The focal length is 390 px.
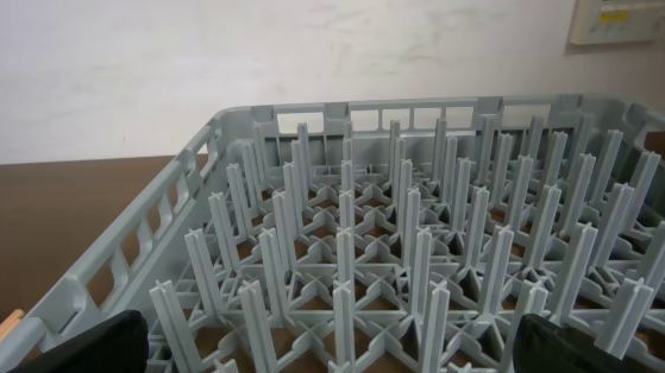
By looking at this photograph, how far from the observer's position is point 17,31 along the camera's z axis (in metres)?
0.545

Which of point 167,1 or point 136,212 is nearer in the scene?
point 136,212

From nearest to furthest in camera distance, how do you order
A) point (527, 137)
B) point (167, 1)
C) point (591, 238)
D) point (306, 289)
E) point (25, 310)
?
point (591, 238)
point (306, 289)
point (25, 310)
point (527, 137)
point (167, 1)

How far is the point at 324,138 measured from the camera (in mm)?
506

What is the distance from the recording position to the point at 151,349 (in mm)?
276

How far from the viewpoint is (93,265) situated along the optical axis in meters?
0.239

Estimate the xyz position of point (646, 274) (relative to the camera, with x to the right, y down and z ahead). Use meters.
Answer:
(0.216, 0.061, 0.264)

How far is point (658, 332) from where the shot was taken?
0.275 m

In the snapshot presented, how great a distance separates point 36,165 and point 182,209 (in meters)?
0.451

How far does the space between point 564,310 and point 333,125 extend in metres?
0.323

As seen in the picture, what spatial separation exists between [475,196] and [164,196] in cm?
26.0

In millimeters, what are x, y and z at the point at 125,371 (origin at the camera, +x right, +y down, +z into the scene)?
(-46, 41, 84)

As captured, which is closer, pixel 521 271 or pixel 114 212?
pixel 521 271

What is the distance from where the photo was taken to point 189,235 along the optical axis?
265 millimetres

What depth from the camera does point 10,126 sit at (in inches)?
24.13

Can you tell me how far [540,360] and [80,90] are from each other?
688mm

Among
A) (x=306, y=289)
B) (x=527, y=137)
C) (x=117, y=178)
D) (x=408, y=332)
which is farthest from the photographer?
(x=117, y=178)

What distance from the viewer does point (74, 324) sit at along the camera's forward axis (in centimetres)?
22.0

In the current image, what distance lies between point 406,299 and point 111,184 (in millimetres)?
463

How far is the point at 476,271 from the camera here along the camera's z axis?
0.330 m

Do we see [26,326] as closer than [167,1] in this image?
Yes

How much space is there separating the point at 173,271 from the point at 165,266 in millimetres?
15

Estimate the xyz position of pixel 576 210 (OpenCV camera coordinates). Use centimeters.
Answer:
(23.2, 2.3, 36.7)
